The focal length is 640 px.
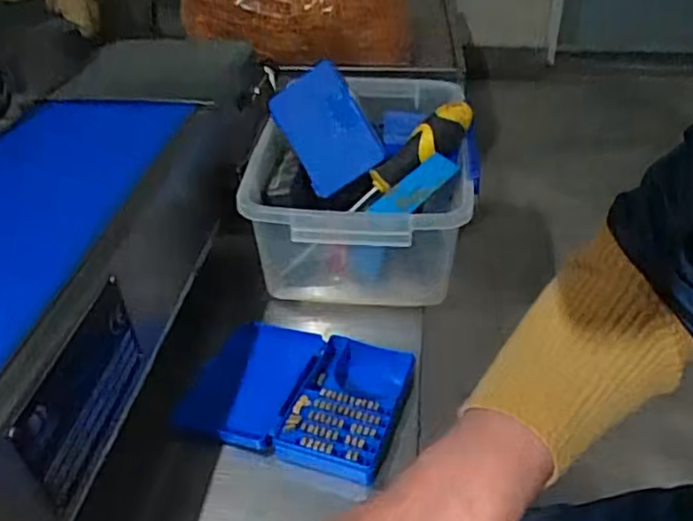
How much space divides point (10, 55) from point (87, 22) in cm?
18.4

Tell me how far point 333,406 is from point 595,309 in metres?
0.185

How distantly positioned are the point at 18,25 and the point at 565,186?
4.711ft

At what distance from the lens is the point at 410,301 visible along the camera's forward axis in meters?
0.522

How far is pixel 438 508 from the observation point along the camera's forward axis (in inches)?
10.38

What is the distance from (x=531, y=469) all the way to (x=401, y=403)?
178 mm

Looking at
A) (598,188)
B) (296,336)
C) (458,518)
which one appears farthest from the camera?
(598,188)

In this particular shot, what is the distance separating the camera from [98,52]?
1520mm

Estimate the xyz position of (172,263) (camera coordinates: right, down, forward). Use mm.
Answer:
(-135, 2, 504)

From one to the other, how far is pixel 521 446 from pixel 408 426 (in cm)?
16.7

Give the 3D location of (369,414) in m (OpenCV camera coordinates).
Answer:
(0.015, 0.102, 0.419)

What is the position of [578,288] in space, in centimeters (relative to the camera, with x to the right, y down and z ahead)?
(12.7, 1.6, 34.1)

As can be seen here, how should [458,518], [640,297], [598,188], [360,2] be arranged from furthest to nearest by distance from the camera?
[598,188] → [360,2] → [640,297] → [458,518]

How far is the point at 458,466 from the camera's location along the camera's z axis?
275 mm

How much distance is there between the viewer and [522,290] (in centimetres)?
185.2

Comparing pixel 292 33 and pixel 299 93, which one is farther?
pixel 292 33

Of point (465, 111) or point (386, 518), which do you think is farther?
point (465, 111)

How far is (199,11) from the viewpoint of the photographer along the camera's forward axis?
122.5 centimetres

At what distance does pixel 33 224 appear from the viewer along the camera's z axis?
514 millimetres

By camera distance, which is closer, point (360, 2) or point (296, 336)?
point (296, 336)

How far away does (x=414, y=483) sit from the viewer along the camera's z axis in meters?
0.280

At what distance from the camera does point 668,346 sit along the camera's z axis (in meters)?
0.323

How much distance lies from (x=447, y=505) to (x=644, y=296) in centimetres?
15.5
